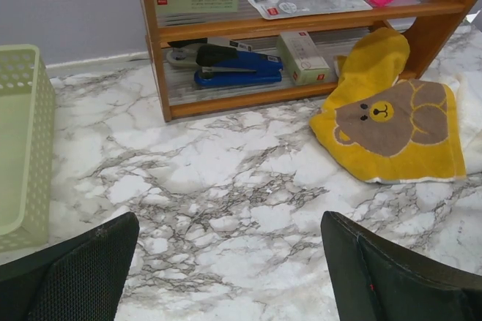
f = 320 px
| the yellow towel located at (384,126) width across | 25.1 centimeters |
